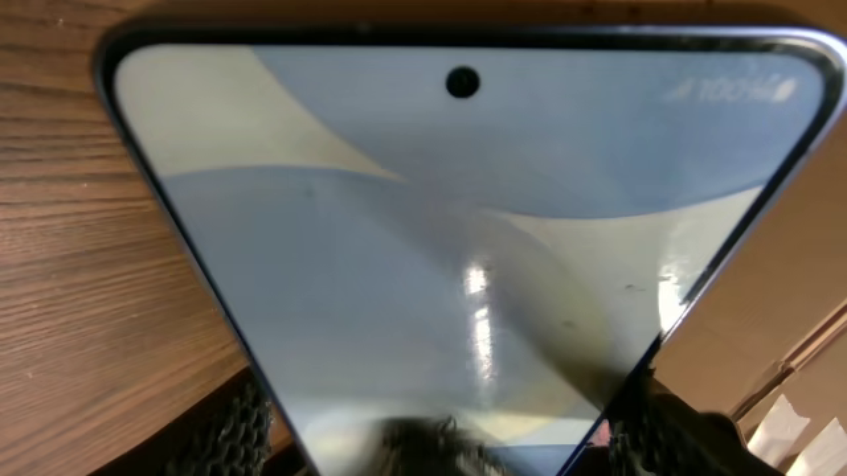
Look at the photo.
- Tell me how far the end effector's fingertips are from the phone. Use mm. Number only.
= 56
